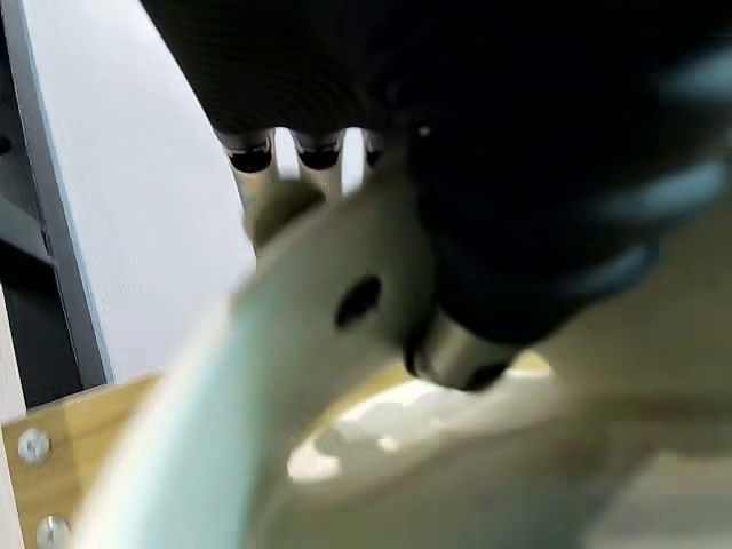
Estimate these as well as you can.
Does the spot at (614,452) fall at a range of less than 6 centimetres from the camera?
no

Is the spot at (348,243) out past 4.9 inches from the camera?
no

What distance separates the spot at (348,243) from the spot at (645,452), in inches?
4.9

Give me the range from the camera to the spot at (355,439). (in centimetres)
12.5

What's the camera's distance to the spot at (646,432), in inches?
4.7

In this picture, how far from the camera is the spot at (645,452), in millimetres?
120

